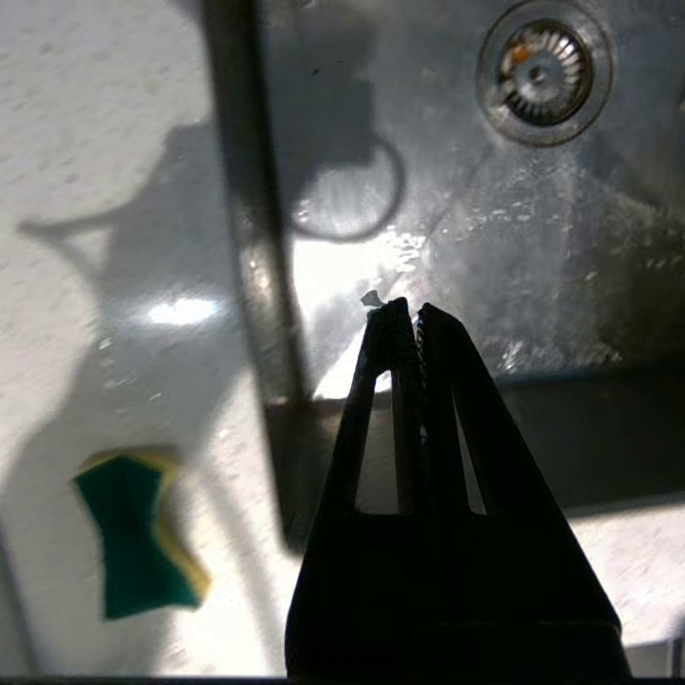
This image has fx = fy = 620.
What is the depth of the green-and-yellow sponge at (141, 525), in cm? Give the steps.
Actual size ≈ 8.8 cm
Endpoints: (124, 449), (159, 606)
Apparent size = √((159 − 124)² + (606 − 449)²) = 161 px
Depth = focal length × actual size / apparent size = 620 × 8.8 / 161 = 33.9 cm
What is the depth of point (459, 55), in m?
0.513
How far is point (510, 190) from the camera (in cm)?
53.9
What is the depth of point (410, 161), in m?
0.526
